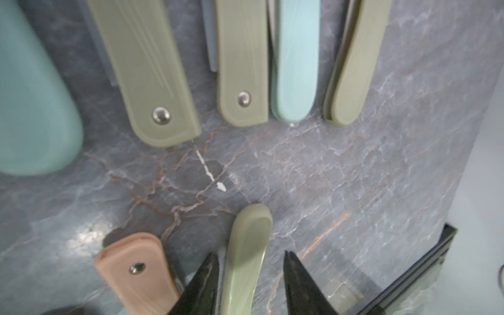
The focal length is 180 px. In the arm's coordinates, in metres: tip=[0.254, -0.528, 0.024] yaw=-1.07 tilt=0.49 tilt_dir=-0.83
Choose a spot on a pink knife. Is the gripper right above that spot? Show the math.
Pink knife: at (136, 272)
Going straight down, the gripper lands at: (246, 253)
Gap right in the image ≈ -0.051 m
Gap up in the image ≈ 0.013 m (measured in the arm's xy plane; from this camera angle, the point appears below the landing spot)
Image right, in the arm's axes = (cos(yaw), sin(yaw)) = (cos(-1.07), sin(-1.07)) = (0.480, -0.877)
Image up, in the arm's axes = (-sin(yaw), cos(yaw)) = (0.877, 0.480)
Move = gap right × image right + gap up × image up = -0.051 × (0.480, -0.877) + 0.013 × (0.877, 0.480) = (-0.013, 0.051) m
Target = tip + move = (0.254, -0.528) + (-0.013, 0.051) = (0.241, -0.477) m
Length of the move = √((-0.013)² + 0.051²) = 0.053 m
Lined up (within 0.02 m)? 0.053 ≥ 0.02, so no
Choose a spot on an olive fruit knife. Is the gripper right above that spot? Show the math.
Olive fruit knife: at (246, 240)
Going straight down, the gripper lands at: (246, 253)
Gap right in the image ≈ -0.001 m
Gap up in the image ≈ 0.010 m
Image right, in the arm's axes = (cos(yaw), sin(yaw)) = (cos(-1.07), sin(-1.07)) = (0.480, -0.877)
Image up, in the arm's axes = (-sin(yaw), cos(yaw)) = (0.877, 0.480)
Move = gap right × image right + gap up × image up = -0.001 × (0.480, -0.877) + 0.010 × (0.877, 0.480) = (0.008, 0.006) m
Target = tip + move = (0.254, -0.528) + (0.008, 0.006) = (0.262, -0.522) m
Length of the move = √(0.008² + 0.006²) = 0.010 m
Lined up (within 0.02 m)? 0.010 < 0.02, so yes
